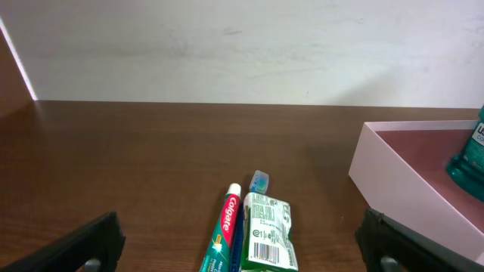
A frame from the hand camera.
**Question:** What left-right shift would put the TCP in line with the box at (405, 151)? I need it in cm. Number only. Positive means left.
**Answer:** -24.6

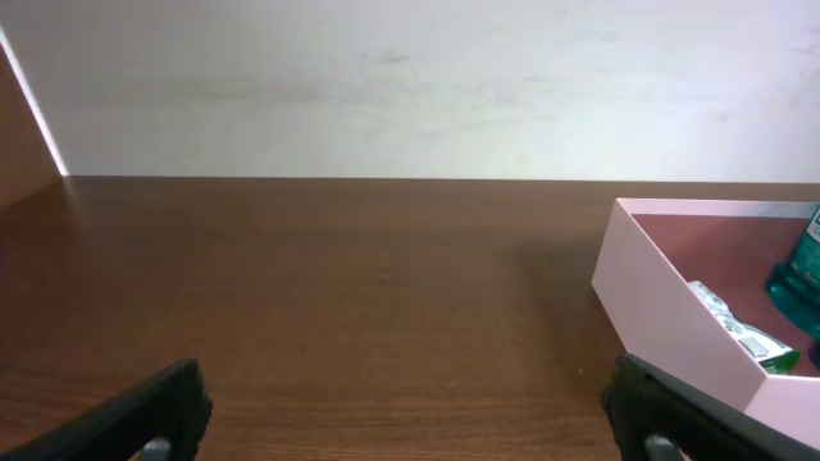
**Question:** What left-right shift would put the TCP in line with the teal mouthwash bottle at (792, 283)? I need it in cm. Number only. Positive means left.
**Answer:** -32.3

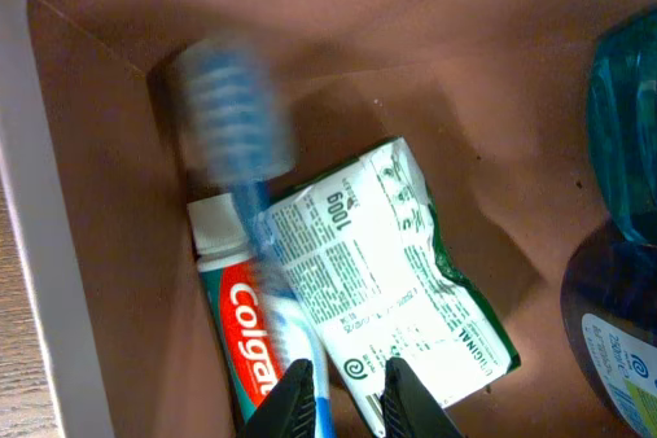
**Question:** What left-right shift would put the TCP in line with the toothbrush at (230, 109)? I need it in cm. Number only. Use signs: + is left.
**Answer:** +3.5

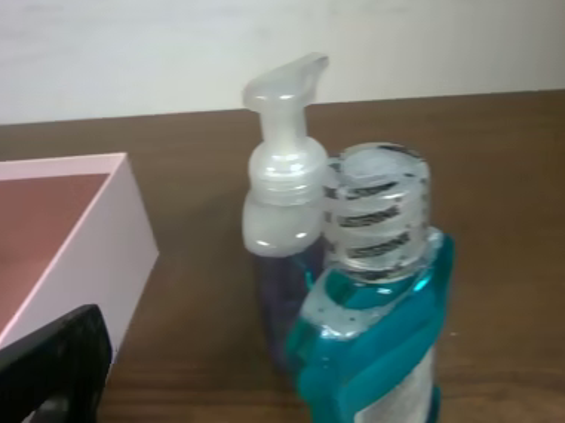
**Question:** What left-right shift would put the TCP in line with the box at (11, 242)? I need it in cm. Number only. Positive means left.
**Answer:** +25.6

